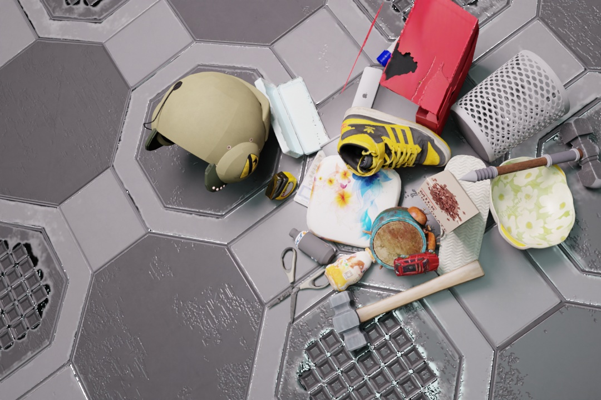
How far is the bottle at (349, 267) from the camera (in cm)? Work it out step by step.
Edge pixels: (328, 281), (371, 254)
Real size parallel to the image plane ≈ 10.7 cm
Size in pixels = sqrt((371 - 328)^2 + (281 - 254)^2) = 51 px
Focal length ≈ 510 px
Depth = focal length * real size / size in pixels = 510 * 10.7 / 51 = 107.0 cm
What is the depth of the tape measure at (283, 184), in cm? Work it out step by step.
Edge pixels: (266, 188), (297, 188)
Real size parallel to the image plane ≈ 7.0 cm
Size in pixels = 297 - 266 = 31 px
Depth = focal length * real size / size in pixels = 510 * 7.0 / 31 = 115.2 cm
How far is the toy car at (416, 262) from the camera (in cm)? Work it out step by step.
Edge pixels: (393, 268), (438, 258)
Real size parallel to the image plane ≈ 9.1 cm
Size in pixels = sqrt((438 - 393)^2 + (268 - 258)^2) = 46 px
Depth = focal length * real size / size in pixels = 510 * 9.1 / 46 = 100.9 cm
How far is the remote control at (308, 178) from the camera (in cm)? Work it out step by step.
Edge pixels: (321, 149), (302, 205)
Real size parallel to the image plane ≈ 13.4 cm
Size in pixels = sqrt((321 - 302)^2 + (205 - 149)^2) = 59 px
Depth = focal length * real size / size in pixels = 510 * 13.4 / 59 = 115.8 cm
